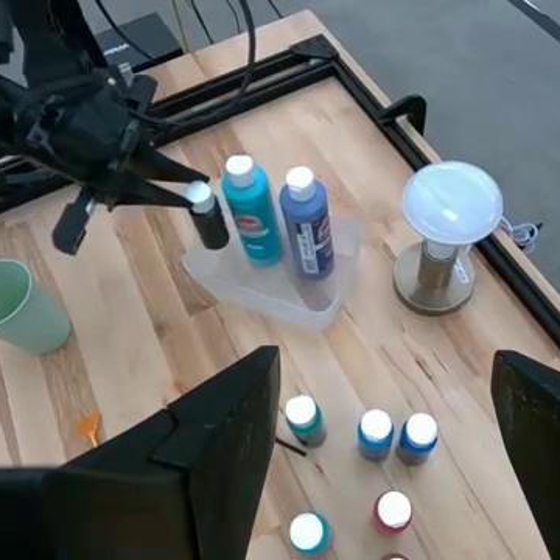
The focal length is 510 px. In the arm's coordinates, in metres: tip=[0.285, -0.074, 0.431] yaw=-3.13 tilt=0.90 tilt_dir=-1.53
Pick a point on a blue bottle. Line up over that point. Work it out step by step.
Blue bottle: at (245, 179)
Spot straight below the gripper: (372, 535)
Gap right in the image ~ -0.123 m
Gap up in the image ~ 0.318 m
Image right, in the arm's axes = (cos(yaw), sin(yaw)) = (cos(-3.13), sin(-3.13)) = (-1.000, -0.012)
Image up, in the arm's axes = (-sin(yaw), cos(yaw)) = (0.012, -1.000)
Move = gap right * image right + gap up * image up = -0.123 * (-1.000, -0.012) + 0.318 * (0.012, -1.000) = (0.127, -0.317) m
New position = tip + move = (0.285, -0.074) + (0.127, -0.317) = (0.412, -0.391) m
Length of the move = sqrt(0.127**2 + (-0.317)**2) = 0.341 m
Lined up to begin with (within 0.02 m)? 0.341 >= 0.02, so no
